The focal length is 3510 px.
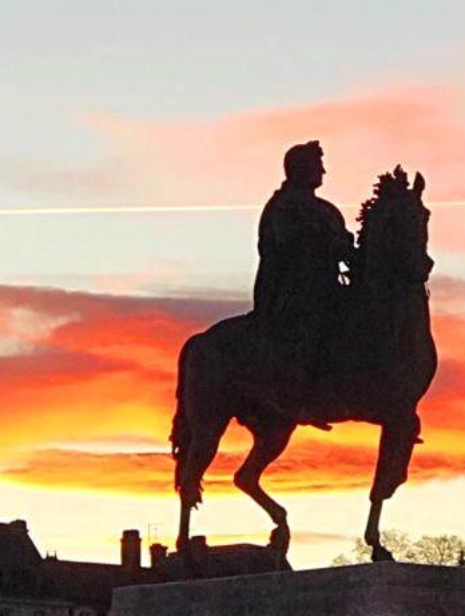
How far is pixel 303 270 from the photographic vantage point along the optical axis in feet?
107

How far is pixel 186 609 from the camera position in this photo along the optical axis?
32.5 metres

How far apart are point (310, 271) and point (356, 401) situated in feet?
4.19

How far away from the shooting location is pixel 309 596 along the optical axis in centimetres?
3109

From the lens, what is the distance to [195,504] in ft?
111

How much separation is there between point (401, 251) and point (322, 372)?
1.41m

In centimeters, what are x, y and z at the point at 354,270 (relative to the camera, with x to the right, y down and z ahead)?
(114, -35, 3267)

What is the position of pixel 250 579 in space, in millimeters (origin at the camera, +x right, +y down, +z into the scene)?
(163, 2456, 31770)

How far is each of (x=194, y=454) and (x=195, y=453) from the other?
0.7 inches

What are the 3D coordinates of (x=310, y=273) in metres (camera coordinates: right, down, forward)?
(0.73, -0.32, 32.58)

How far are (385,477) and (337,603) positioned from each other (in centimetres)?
189

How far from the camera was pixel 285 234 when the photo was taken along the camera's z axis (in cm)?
3274

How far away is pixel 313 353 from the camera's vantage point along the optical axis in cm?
3256

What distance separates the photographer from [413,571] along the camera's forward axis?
101 ft

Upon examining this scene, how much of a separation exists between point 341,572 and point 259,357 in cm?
287

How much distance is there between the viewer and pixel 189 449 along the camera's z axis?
111ft

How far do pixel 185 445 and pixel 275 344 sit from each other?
186cm

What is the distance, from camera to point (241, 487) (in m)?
33.4
